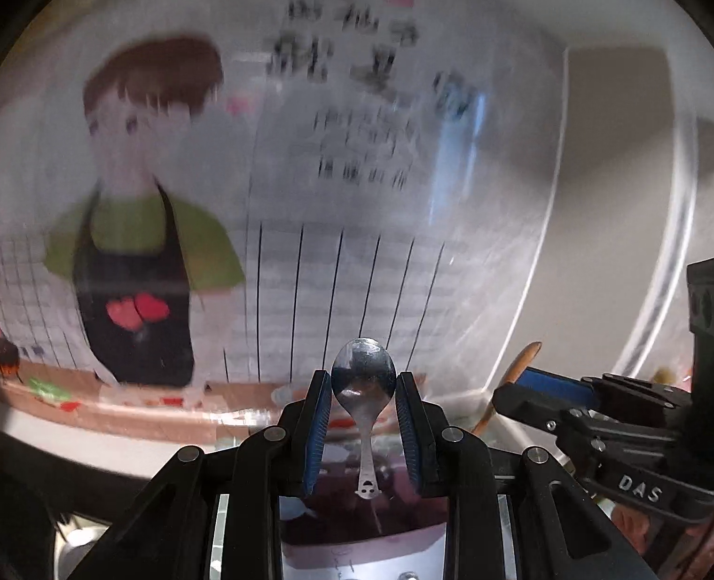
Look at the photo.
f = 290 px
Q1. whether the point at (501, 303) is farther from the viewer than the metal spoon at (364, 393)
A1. Yes

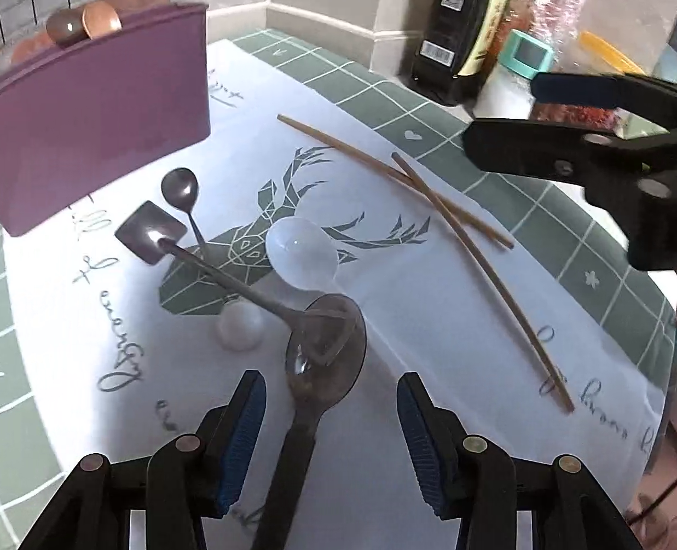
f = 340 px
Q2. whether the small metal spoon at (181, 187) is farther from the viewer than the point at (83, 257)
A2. Yes

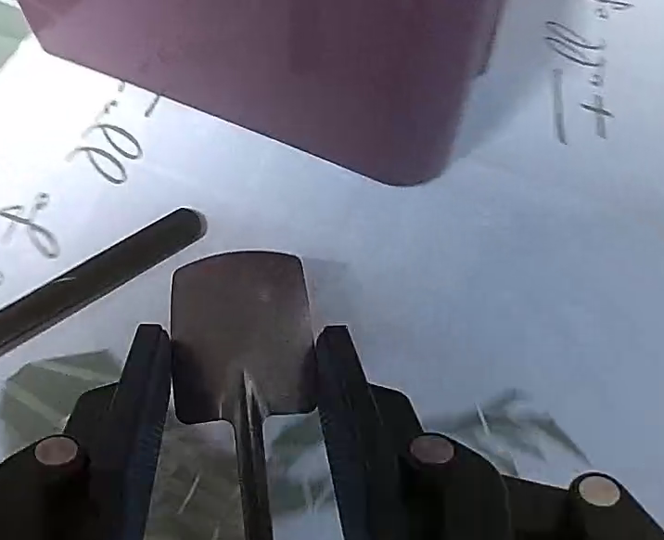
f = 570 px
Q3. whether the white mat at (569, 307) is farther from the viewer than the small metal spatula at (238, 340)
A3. Yes

